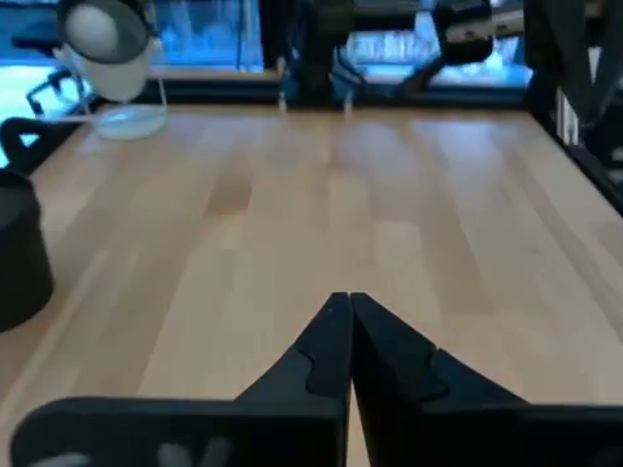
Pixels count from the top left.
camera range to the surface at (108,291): 37.4 cm
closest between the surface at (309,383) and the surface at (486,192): The surface at (309,383)
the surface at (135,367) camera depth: 31.4 cm
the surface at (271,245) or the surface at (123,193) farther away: The surface at (123,193)
